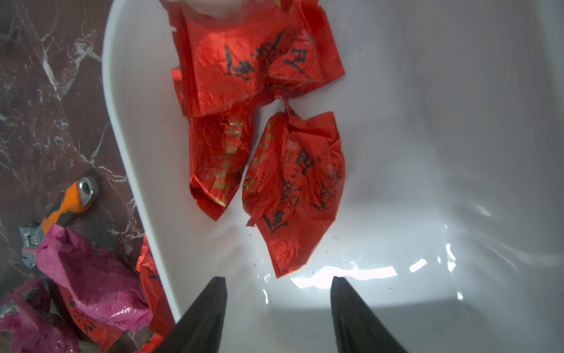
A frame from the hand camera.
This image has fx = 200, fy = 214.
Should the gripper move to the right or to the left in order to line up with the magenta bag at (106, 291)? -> left
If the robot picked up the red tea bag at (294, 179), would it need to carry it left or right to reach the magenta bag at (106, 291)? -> left
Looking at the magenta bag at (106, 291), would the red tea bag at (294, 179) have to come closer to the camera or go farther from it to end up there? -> farther
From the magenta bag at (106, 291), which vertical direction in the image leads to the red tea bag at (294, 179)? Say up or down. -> up
